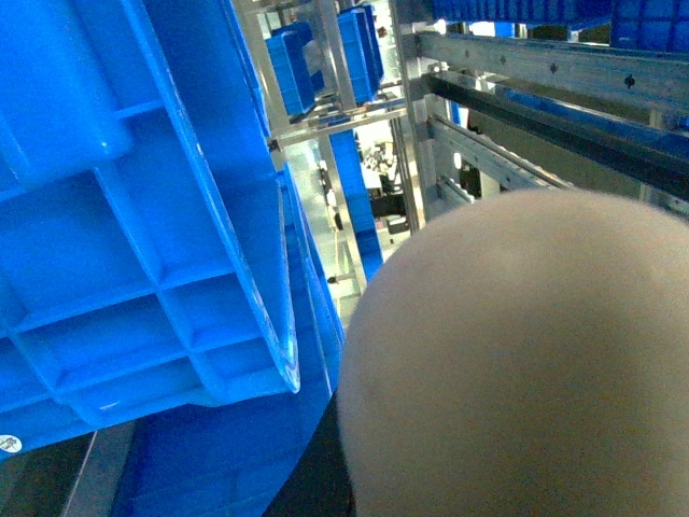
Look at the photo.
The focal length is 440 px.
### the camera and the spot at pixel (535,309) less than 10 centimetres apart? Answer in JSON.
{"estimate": true}

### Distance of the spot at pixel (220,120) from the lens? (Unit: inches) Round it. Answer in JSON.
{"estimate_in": 21}

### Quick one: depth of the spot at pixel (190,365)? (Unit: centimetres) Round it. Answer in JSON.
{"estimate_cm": 16}

